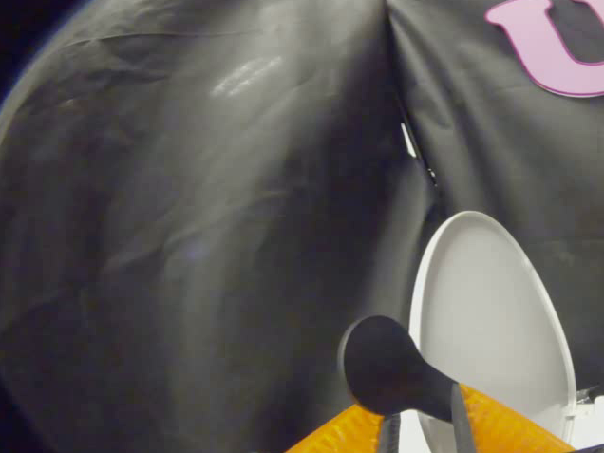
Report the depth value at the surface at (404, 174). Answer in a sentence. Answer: Measured from the camera, the surface at (404, 174) is 487 mm away.
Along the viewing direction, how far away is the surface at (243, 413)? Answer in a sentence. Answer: The camera is separated from the surface at (243, 413) by 270 mm.
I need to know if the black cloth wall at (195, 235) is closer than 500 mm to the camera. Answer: yes
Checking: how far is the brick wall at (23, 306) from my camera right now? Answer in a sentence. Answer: I can't spot any brick wall.
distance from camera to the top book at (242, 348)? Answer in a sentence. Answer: I don't see any top book in this image.
